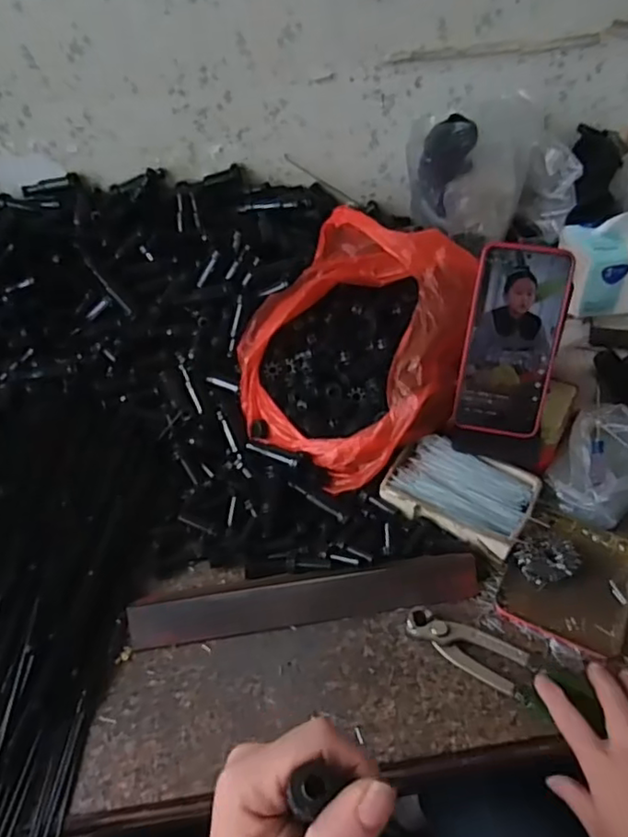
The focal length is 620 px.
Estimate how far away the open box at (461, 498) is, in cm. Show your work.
Edges: (398, 456), (528, 521)
Actual size across the line of sight ≈ 13.2 cm
Size in pixels = √((528 − 398)² + (521 − 456)²) = 145 px
Depth = focal length × actual size / size in pixels = 620 × 13.2 / 145 = 56.4 cm
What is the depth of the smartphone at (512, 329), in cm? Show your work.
Edges: (532, 245), (496, 435)
Actual size across the line of sight ≈ 17.0 cm
Size in pixels = √((532 − 496)² + (435 − 245)²) = 193 px
Depth = focal length × actual size / size in pixels = 620 × 17.0 / 193 = 54.6 cm
